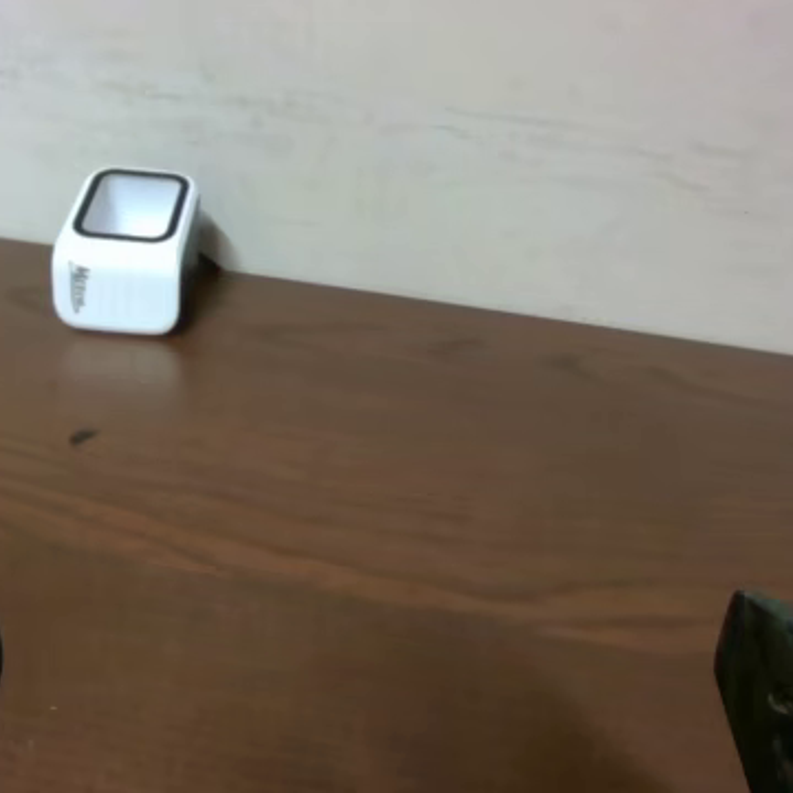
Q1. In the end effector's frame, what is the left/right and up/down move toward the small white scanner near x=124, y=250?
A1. 15.5 cm to the left and 4.1 cm down

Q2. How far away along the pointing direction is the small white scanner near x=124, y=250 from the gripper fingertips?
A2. 40.6 cm

